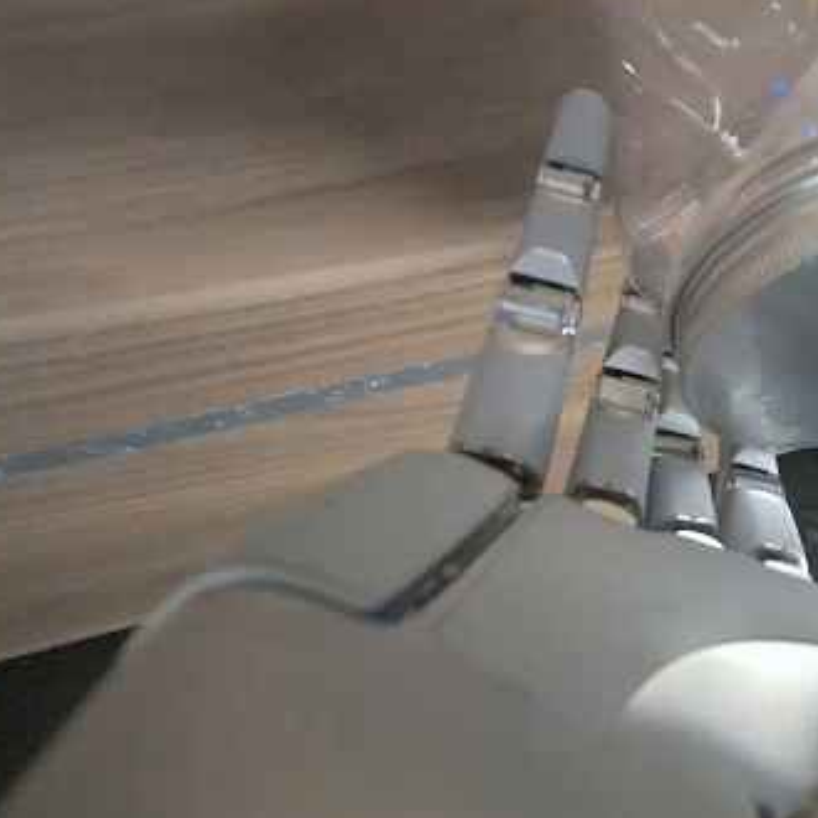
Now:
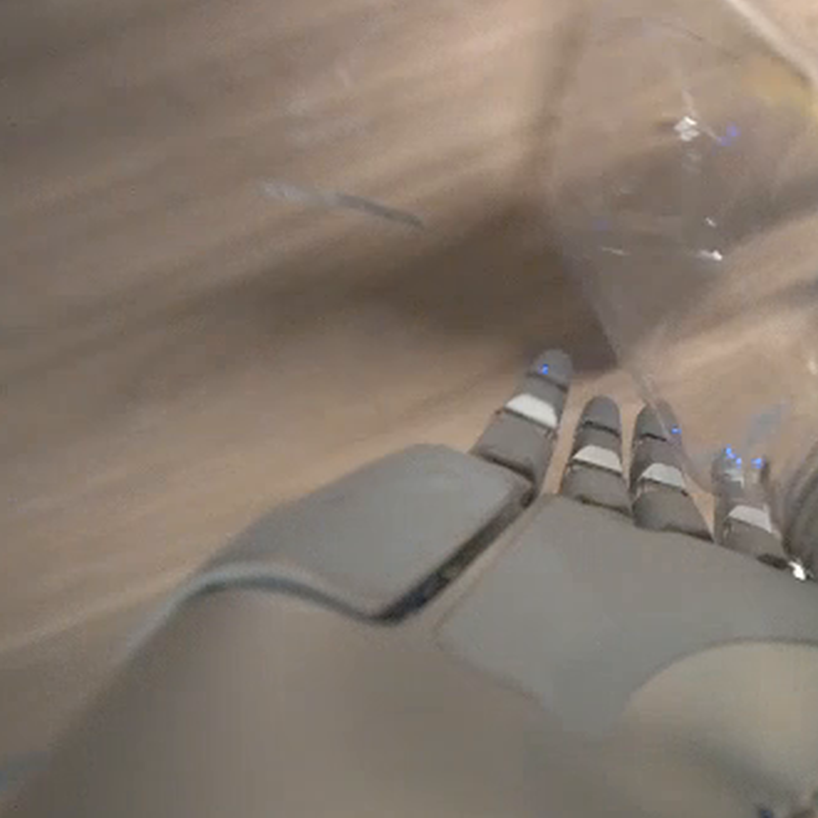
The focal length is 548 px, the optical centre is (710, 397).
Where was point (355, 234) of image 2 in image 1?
[181, 18]
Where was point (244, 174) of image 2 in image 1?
out of view
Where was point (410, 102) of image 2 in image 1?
out of view
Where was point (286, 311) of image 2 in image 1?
[91, 90]
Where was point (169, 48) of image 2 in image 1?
out of view
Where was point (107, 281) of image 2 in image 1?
out of view
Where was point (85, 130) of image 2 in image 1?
out of view
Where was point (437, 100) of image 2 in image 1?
out of view
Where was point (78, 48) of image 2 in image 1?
out of view
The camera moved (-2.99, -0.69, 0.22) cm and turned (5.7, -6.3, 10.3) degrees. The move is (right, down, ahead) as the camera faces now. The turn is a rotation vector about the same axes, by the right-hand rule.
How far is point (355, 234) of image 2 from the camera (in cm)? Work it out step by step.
Same point in image 1: (181, 18)
Lens distortion: small, but non-square pixels can throw off triangulation
Depth ≈ 17.2 cm
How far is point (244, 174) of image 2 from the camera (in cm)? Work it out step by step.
Same point in image 1: out of view, so can't triangulate
Depth ≈ 14.9 cm
